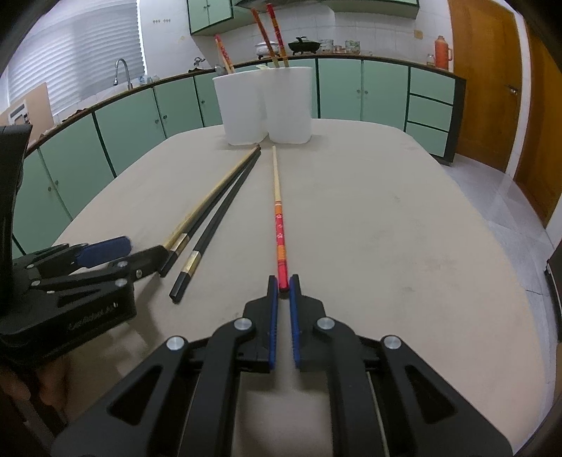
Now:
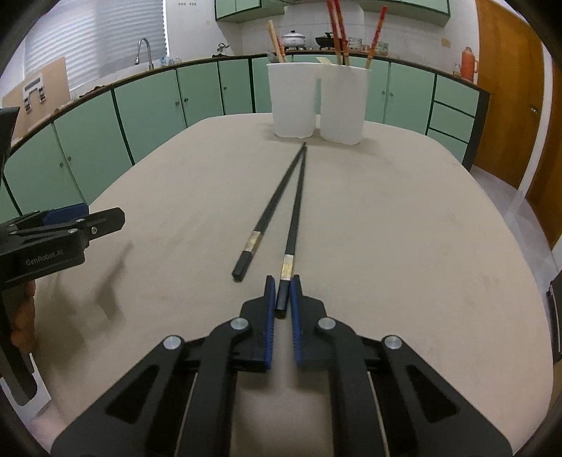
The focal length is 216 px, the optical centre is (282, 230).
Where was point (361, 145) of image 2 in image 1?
[311, 142]
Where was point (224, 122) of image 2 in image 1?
[189, 137]
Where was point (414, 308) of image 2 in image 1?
[326, 296]
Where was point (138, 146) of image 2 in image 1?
[120, 166]
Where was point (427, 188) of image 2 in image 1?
[372, 175]
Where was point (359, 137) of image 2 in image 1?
[307, 135]
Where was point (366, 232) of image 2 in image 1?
[288, 224]
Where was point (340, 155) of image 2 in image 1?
[284, 155]
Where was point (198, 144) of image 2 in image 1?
[162, 161]
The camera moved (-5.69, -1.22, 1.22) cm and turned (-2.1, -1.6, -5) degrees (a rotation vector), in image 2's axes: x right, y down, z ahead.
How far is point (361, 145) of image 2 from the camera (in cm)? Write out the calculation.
Match in image 1: (311, 142)
Lens distortion: too large to triangulate
Depth ~ 29.8 cm
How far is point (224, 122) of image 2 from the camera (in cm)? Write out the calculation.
Match in image 1: (189, 137)
Lens distortion: too large to triangulate
Depth ~ 41.6 cm
